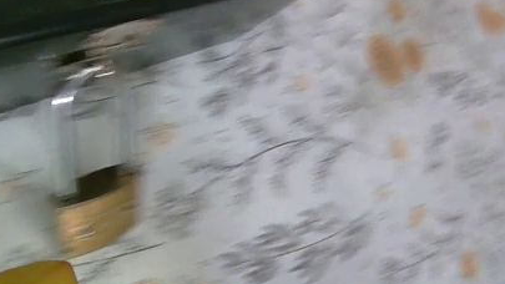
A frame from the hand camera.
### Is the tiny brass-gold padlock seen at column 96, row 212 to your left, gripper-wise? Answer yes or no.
yes

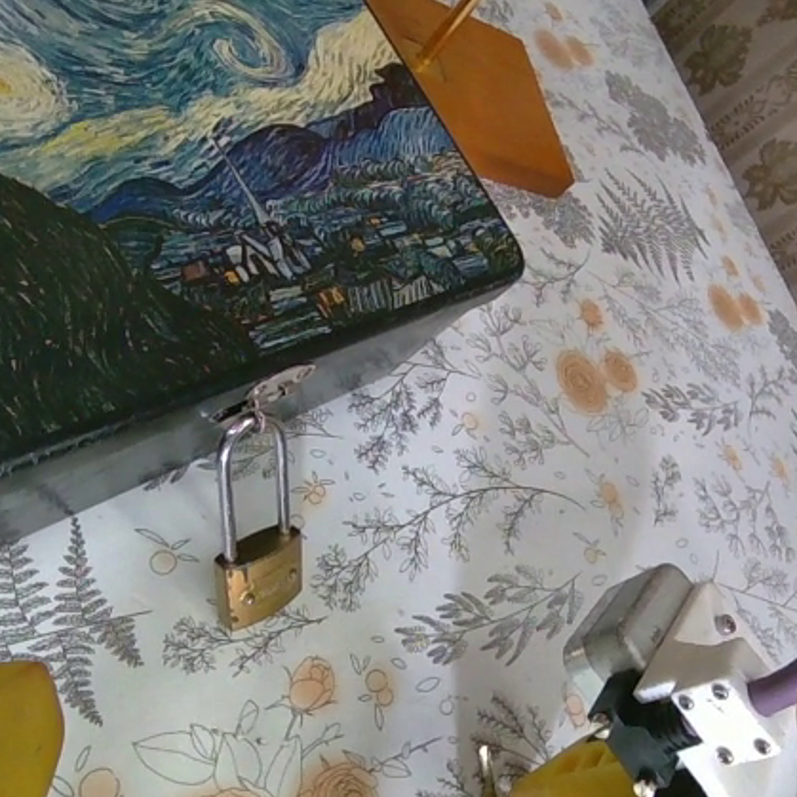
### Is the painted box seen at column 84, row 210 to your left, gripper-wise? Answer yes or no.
yes

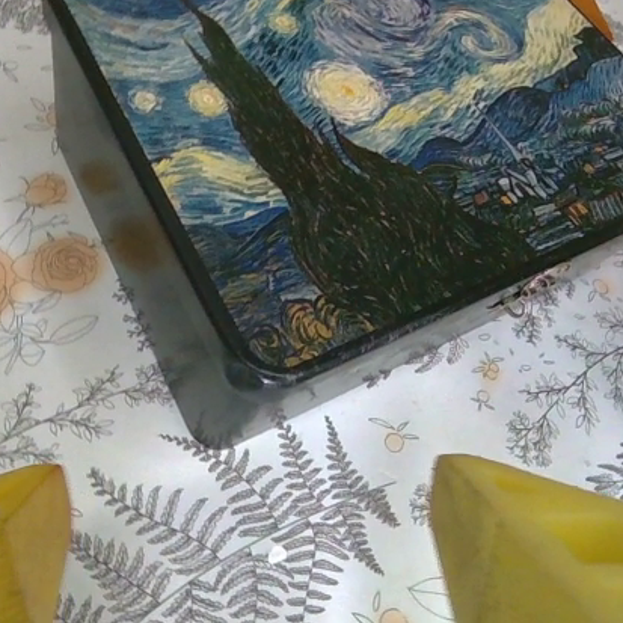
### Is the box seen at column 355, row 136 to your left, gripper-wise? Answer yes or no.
no

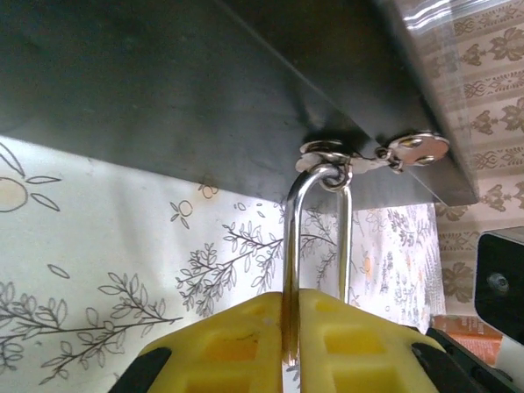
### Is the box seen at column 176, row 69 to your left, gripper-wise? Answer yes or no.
yes

